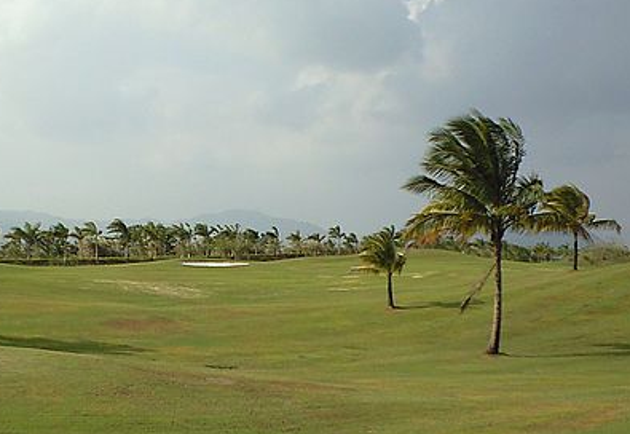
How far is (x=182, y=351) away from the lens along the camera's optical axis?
44.0 metres

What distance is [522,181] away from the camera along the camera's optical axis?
1629 inches

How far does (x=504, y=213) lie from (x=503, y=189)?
1289mm

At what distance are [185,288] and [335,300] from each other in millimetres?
16439

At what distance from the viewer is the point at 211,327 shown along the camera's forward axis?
52447 mm

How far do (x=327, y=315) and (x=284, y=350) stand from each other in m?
12.2

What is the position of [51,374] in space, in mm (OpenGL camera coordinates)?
(-7630, -4551, -23402)

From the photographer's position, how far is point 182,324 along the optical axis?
5364 cm

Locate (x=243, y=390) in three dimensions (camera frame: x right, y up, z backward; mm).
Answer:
(-2159, -5187, -24475)

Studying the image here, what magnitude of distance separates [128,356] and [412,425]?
74.3ft

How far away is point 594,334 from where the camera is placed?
43.9 meters

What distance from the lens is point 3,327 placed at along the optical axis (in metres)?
48.1

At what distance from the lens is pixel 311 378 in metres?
32.6

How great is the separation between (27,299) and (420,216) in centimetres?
3325

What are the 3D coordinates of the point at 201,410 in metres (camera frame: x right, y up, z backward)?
(-3.03, -5.17, -21.70)

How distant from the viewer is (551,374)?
33.6 meters

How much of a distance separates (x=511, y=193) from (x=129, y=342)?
73.4 feet

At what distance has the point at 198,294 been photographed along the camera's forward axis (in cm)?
6976
